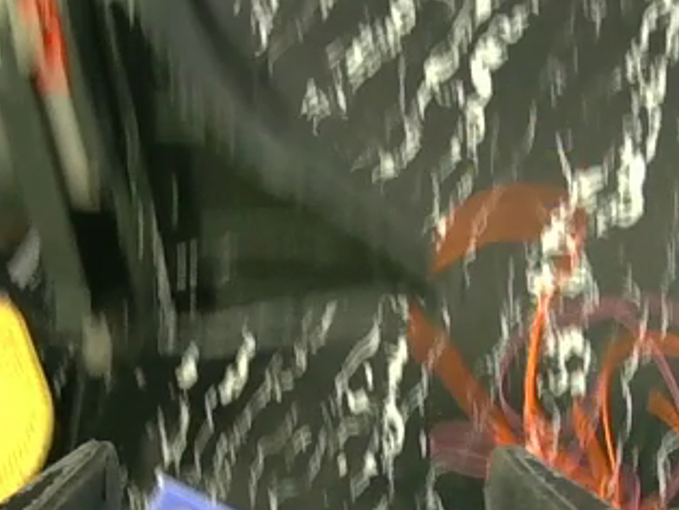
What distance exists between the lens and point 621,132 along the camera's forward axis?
63.8 cm

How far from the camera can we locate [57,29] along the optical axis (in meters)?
0.181

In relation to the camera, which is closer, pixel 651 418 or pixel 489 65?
pixel 651 418

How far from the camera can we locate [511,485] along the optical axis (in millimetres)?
125

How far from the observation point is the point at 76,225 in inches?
8.03

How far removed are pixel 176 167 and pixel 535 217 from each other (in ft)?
1.499

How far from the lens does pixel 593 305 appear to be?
1.876 feet

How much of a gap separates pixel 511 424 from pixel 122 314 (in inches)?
14.96

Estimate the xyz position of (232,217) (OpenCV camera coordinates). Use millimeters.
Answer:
(-27, -9, 216)

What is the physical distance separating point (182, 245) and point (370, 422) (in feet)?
1.287

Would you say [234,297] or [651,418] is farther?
[651,418]

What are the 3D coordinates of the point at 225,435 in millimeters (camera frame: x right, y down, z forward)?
(-86, 137, 631)

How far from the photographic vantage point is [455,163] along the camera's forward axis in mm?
684

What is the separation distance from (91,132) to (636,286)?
0.454 metres

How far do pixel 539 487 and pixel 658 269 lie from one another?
19.20 inches

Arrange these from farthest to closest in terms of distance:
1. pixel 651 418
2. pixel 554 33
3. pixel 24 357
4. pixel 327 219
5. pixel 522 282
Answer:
pixel 554 33 → pixel 24 357 → pixel 522 282 → pixel 651 418 → pixel 327 219

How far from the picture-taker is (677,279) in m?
0.558

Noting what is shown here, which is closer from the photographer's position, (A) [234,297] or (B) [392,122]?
(A) [234,297]

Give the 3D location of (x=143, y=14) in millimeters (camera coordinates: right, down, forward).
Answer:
(-42, -51, 185)

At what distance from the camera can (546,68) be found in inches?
27.51

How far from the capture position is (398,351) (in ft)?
2.006

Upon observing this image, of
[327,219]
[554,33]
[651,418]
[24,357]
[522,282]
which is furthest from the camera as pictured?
[554,33]

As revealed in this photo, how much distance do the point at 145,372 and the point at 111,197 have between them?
1.608ft
